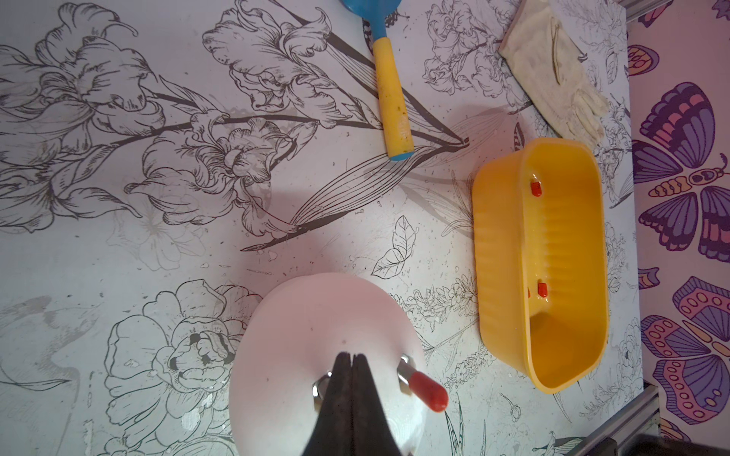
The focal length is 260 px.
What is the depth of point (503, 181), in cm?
25.7
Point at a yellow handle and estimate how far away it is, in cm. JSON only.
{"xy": [394, 114], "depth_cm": 23.5}
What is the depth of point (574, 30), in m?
0.420
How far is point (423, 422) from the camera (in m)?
0.126
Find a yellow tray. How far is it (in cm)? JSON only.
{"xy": [538, 236], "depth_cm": 35.9}
